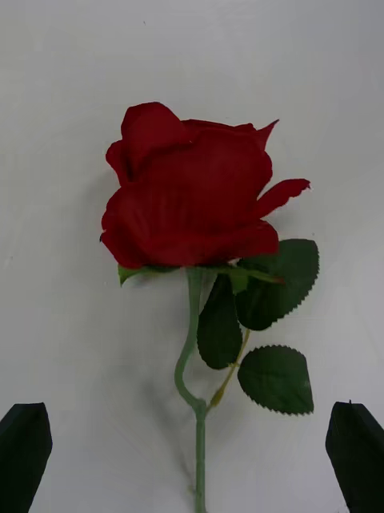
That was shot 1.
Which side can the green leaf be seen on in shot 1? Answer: Right
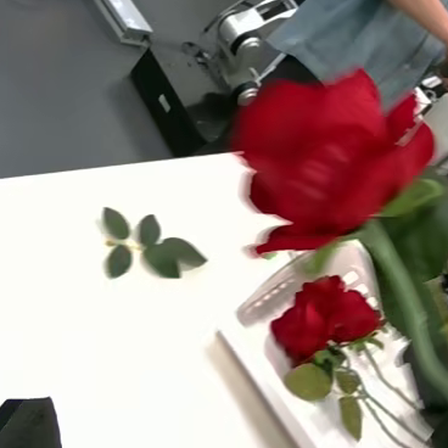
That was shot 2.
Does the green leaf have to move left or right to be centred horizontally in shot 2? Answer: Left
